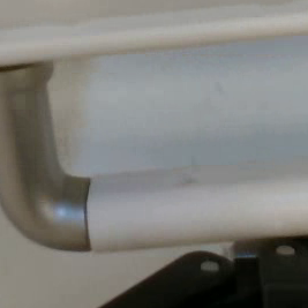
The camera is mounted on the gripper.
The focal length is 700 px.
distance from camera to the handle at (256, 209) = 14.4cm
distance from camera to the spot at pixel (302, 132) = 32.2cm
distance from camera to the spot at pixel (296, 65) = 34.0cm
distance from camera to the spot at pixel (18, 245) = 31.3cm
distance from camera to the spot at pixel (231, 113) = 33.2cm
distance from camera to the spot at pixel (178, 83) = 34.3cm
